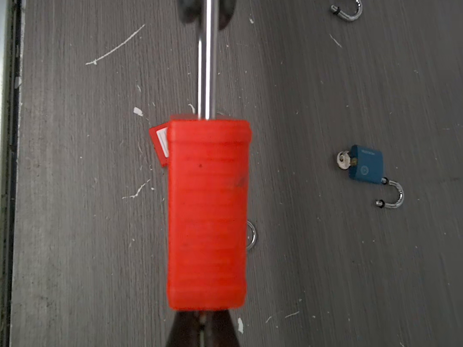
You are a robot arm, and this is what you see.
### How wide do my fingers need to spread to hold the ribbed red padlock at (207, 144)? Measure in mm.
19 millimetres

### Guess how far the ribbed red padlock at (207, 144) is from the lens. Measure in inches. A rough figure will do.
3 inches

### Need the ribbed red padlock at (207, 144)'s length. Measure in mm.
44 millimetres

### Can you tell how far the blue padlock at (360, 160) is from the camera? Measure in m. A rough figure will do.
0.33 metres

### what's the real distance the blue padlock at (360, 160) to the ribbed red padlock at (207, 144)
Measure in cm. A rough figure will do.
33 centimetres

